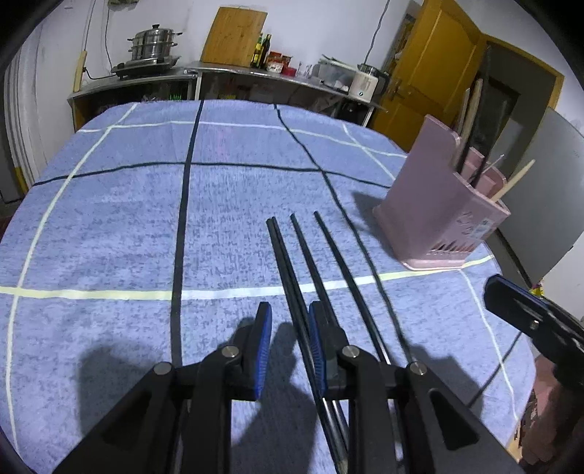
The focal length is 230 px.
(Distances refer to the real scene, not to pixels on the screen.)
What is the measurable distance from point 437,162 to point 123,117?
492mm

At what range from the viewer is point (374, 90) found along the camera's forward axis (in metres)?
1.027

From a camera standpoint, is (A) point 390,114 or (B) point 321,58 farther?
(A) point 390,114

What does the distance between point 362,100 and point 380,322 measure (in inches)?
51.15

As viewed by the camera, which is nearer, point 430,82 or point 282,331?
point 282,331

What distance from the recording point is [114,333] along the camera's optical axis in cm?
10.1

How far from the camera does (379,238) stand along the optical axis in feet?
0.745

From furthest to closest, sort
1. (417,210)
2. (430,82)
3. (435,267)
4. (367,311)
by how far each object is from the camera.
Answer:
(430,82) → (435,267) → (417,210) → (367,311)

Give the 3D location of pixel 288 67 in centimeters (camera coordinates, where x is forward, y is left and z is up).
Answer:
(106.9, 0.4, 115.9)

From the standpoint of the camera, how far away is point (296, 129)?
37.2cm

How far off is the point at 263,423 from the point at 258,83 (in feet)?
5.086

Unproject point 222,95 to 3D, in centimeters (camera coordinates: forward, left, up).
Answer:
(110.5, 41.3, 96.4)

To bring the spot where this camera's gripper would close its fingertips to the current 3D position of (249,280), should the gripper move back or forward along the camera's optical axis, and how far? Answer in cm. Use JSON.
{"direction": "forward", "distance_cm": 2.6}

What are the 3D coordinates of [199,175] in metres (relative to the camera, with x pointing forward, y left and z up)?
(0.213, 0.094, 0.079)

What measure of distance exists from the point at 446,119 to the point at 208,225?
208.5 cm

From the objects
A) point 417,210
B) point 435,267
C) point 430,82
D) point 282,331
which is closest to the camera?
point 282,331

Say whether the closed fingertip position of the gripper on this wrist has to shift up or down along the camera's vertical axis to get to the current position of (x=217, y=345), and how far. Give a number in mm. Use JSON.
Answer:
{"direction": "down", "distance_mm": 22}

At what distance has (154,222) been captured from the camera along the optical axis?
16.2 cm

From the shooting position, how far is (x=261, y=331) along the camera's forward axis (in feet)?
0.297

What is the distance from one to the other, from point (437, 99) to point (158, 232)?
1.950m

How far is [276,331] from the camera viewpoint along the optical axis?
0.138 meters

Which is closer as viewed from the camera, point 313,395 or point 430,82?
point 313,395

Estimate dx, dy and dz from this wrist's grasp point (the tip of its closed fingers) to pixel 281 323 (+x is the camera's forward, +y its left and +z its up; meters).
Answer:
(0.012, 0.004, -0.013)

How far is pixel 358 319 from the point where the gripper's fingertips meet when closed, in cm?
6.2

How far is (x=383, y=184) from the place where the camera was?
1.057 feet

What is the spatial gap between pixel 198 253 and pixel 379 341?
151mm

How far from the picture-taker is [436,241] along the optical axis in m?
0.188
